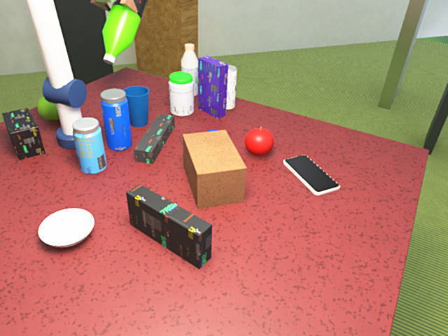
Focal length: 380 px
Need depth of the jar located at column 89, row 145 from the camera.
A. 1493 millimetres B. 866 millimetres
B

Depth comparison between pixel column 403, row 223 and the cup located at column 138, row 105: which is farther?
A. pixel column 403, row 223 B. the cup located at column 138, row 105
B

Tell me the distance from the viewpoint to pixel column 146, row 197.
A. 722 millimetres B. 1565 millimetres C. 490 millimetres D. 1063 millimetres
A

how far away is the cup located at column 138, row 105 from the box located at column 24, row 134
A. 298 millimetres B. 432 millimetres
A

